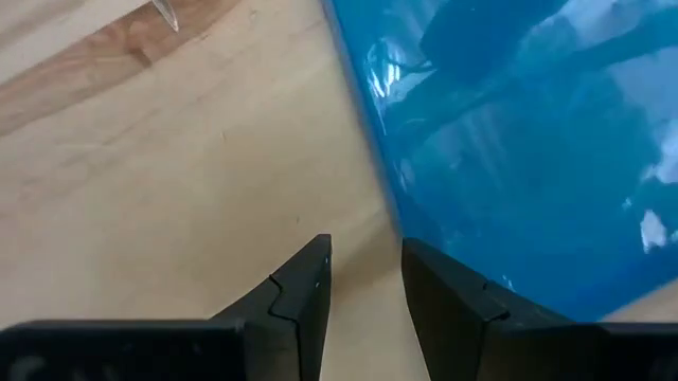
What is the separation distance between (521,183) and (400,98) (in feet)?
0.177

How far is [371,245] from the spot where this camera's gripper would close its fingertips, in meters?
0.017

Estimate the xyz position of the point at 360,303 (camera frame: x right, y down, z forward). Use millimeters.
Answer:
(7, 40, 127)

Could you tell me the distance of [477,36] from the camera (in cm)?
11.6

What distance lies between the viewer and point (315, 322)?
7.3 cm

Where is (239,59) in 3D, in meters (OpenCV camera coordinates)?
(-0.033, -0.044, 0.112)

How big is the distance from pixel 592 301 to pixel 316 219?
110 millimetres

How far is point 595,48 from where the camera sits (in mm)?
119

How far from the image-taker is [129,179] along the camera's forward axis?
0.353ft

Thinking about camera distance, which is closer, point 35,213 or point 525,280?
point 35,213

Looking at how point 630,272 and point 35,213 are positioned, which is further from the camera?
point 630,272

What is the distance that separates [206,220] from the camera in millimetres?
113

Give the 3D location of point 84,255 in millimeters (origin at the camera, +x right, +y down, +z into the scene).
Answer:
(-81, 19, 106)

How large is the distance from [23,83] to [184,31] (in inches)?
1.91

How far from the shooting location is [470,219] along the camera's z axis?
122 millimetres

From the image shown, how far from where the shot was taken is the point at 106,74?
0.343 feet

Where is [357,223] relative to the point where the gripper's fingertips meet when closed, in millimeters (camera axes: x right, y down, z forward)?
(-4, -8, 15)

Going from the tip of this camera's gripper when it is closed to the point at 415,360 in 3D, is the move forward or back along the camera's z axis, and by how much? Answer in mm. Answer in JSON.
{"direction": "forward", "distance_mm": 23}

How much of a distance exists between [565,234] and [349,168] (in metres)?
0.085

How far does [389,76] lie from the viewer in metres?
0.114

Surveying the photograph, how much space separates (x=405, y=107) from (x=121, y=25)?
9.3 centimetres

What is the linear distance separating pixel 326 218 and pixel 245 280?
0.115 ft

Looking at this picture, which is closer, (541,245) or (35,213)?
(35,213)

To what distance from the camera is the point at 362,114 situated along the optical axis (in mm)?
122

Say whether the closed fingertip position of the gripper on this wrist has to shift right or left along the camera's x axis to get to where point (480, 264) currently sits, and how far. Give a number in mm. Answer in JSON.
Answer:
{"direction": "right", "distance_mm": 41}
